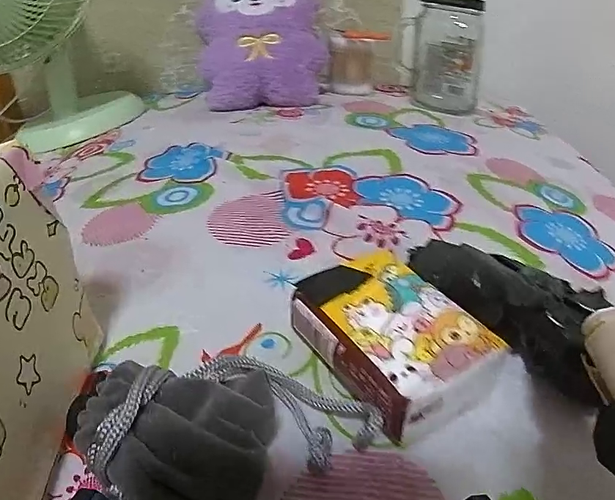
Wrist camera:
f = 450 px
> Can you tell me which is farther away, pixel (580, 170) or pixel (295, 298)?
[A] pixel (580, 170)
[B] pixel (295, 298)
A
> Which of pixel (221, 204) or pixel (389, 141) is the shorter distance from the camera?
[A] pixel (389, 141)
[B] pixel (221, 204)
B
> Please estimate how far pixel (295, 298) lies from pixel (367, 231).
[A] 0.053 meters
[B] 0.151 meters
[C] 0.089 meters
C
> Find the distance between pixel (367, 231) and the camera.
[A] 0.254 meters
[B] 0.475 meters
A
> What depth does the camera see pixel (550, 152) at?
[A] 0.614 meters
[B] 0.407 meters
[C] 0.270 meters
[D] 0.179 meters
B
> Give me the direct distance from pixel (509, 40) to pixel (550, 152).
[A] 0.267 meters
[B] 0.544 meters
A
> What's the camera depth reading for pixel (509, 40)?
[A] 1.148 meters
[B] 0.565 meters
B
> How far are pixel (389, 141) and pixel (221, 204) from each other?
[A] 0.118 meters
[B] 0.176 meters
B
